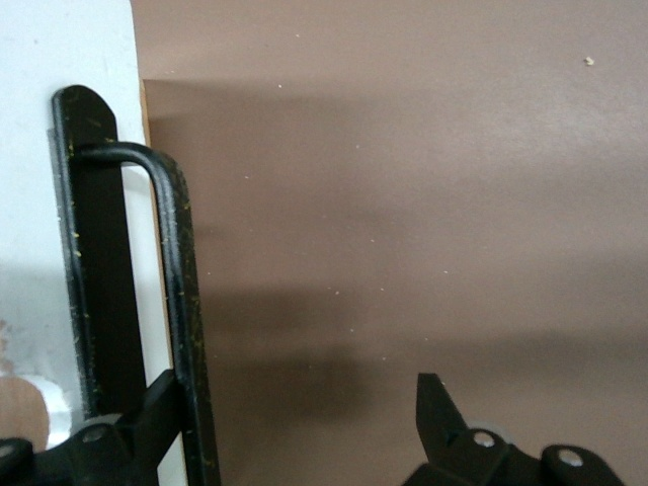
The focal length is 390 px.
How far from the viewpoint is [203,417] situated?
0.139m

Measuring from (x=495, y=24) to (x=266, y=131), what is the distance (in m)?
0.172

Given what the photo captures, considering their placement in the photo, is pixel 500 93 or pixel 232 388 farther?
pixel 232 388

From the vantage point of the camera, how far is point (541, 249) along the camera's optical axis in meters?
0.266

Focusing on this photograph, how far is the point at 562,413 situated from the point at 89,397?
0.942 ft

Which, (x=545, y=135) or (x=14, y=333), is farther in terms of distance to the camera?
(x=545, y=135)

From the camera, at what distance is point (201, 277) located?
0.299 meters

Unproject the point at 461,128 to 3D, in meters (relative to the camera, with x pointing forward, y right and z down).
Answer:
(0.268, 0.092, -0.082)

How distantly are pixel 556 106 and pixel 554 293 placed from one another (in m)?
0.125

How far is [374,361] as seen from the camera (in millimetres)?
285

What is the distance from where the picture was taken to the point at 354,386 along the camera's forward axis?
288 mm

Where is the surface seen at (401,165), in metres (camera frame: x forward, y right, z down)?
(0.275, 0.052, -0.057)

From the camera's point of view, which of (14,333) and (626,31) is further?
(626,31)

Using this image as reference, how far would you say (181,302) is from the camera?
0.442 feet

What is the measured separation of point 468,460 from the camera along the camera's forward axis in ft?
0.316

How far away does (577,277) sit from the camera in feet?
0.865

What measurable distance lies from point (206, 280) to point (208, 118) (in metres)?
0.121

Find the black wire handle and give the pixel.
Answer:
(182, 285)
